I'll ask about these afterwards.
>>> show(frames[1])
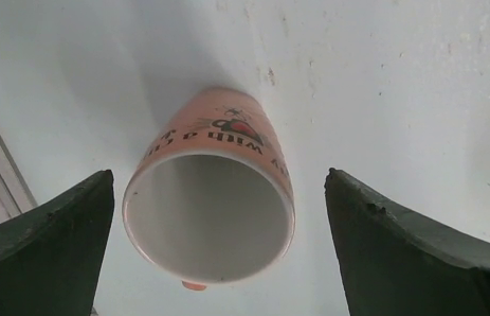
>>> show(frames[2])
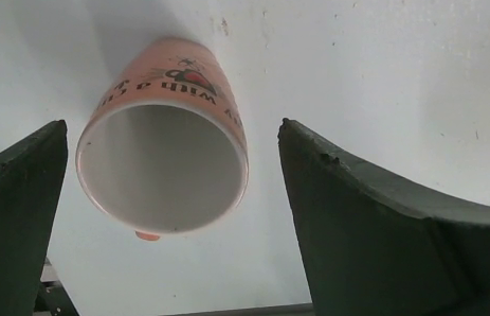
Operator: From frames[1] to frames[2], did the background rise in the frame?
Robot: yes
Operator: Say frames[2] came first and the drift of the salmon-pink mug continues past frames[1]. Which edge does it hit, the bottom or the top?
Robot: the bottom
